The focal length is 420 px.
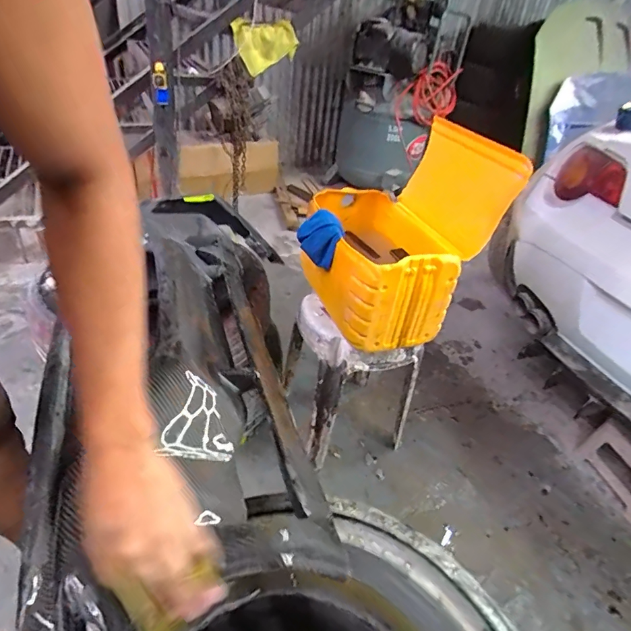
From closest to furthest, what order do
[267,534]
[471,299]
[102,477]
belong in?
[102,477], [267,534], [471,299]

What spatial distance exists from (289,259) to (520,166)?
4.927ft

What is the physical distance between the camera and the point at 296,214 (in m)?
2.678

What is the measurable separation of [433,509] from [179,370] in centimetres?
89.7

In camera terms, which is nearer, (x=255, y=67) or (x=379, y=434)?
(x=379, y=434)

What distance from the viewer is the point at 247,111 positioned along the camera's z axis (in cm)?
200.9

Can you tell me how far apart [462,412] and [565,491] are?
36.5cm

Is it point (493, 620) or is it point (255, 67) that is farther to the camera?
point (255, 67)

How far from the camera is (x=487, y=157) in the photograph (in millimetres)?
896

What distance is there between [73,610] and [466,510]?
3.449ft

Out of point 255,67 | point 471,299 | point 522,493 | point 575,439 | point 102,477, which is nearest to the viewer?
point 102,477

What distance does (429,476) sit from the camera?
1256mm

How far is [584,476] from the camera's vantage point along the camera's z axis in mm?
1302

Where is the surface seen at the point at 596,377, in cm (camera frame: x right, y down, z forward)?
(82.1, 18.0, 122.7)

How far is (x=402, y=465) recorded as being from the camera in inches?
50.27

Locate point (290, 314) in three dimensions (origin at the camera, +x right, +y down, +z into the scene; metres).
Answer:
(-0.121, -0.005, 2.006)

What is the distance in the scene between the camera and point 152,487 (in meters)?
0.370

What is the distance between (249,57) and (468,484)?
1.957m

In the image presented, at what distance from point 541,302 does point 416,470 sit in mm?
687

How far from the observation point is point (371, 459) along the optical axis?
1.263 m

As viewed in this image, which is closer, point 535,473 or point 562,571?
point 562,571

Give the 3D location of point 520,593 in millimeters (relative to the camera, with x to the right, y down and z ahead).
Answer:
(505, 684, 1032)

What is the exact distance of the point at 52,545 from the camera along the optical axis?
42.3 cm
